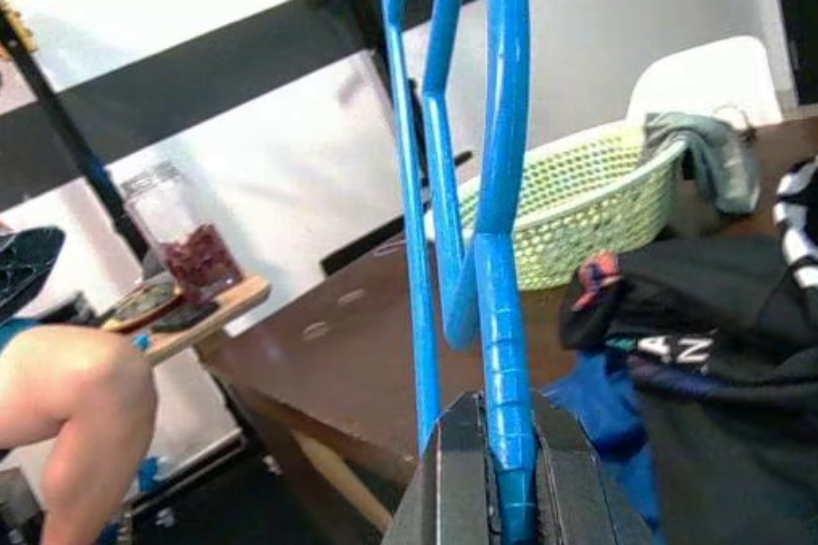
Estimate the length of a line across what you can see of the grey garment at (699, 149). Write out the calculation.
Real size ≈ 12.7 cm
Edge pixels: (654, 115), (758, 193)
Size in pixels = √((758 - 654)² + (193 - 115)²) = 130 px
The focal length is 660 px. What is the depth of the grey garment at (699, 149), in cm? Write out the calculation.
Distance from the camera = focal length × real size / size in pixels = 660 × 12.7 / 130 = 64.5 cm
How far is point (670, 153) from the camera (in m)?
0.594
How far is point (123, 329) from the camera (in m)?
1.178
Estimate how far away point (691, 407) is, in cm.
30.3
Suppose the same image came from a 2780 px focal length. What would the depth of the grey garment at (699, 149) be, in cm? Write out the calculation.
Distance from the camera = focal length × real size / size in pixels = 2780 × 12.7 / 130 = 271.6 cm
